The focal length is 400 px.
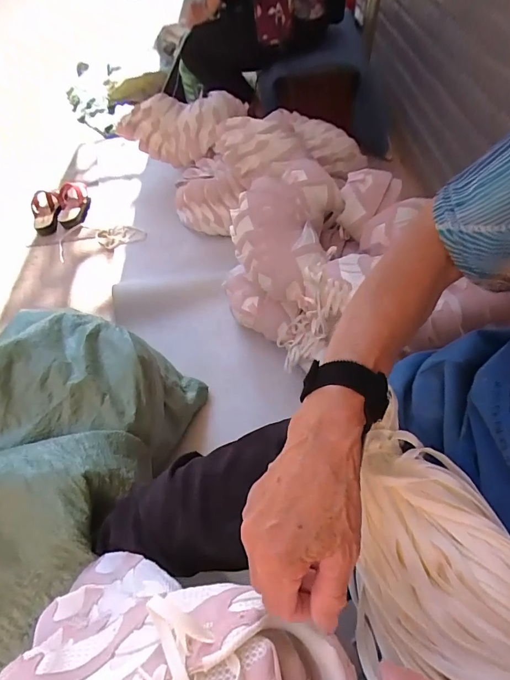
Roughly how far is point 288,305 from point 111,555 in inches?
21.30

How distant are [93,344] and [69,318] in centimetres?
7.2

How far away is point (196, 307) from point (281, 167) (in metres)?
0.434

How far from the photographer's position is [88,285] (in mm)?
1223

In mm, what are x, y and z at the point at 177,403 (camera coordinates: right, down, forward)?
(-154, 126, 791)

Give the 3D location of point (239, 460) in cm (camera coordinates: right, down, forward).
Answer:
(-1.6, 12.3, 40.8)

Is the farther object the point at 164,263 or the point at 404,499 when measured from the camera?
the point at 164,263

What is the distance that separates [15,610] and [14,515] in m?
0.113

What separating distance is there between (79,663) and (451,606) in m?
0.264

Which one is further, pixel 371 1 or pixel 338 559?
pixel 371 1

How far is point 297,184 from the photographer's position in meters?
0.838

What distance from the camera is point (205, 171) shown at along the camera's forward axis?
52.71 inches

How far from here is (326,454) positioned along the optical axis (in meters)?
0.246

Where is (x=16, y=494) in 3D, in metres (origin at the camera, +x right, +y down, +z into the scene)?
(-0.288, 0.186, 0.480)

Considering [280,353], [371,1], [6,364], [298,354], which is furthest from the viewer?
[371,1]

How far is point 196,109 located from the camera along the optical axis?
142.4 cm

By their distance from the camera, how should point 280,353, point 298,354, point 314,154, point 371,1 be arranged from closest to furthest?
1. point 298,354
2. point 280,353
3. point 314,154
4. point 371,1

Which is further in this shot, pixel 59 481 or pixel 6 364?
pixel 6 364

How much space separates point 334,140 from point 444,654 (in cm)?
117.8

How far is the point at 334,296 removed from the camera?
68.9 centimetres

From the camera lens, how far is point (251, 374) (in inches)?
34.82

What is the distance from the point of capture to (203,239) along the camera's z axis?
126.9 cm

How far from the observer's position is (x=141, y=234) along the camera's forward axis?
1.333m
